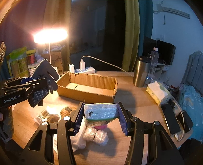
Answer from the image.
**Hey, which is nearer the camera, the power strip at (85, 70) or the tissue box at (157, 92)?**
The tissue box

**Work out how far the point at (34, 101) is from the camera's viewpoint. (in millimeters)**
115mm

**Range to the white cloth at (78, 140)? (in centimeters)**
15.5cm

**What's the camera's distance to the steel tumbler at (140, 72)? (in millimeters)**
365mm

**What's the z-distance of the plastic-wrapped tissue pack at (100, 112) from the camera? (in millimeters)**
98mm

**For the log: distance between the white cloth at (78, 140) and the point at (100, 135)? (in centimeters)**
5.9cm

